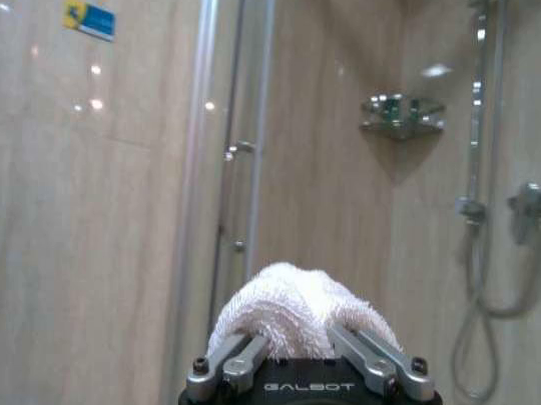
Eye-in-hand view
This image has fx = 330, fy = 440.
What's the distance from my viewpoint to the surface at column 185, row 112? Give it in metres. roughly 1.034 meters
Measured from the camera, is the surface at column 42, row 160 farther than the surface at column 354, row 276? no
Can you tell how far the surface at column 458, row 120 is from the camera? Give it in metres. roughly 1.134 meters
